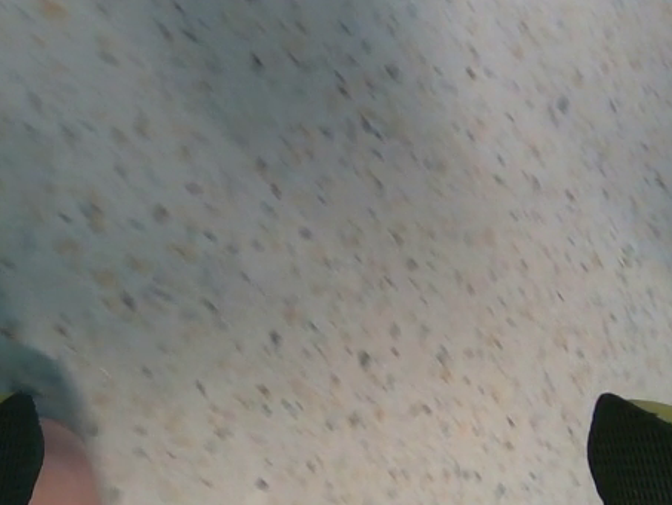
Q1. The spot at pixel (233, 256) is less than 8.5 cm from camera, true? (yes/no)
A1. no

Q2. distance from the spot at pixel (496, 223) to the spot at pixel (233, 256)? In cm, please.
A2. 8.5 cm

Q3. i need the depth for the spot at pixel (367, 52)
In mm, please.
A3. 145 mm

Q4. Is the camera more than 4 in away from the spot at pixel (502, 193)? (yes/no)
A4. yes

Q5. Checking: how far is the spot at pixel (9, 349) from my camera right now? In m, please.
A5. 0.110 m

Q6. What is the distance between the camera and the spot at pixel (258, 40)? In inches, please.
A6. 5.1 in

